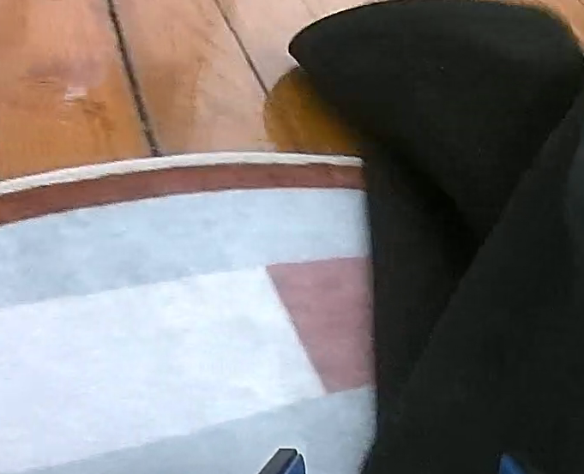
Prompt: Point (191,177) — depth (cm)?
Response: 24cm

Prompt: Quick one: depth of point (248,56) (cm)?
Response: 31cm

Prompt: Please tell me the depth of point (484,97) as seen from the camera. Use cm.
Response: 26cm

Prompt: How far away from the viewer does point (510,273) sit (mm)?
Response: 223mm

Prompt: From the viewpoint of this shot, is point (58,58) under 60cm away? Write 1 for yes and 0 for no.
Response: 1

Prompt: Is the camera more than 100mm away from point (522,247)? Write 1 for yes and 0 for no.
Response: 1

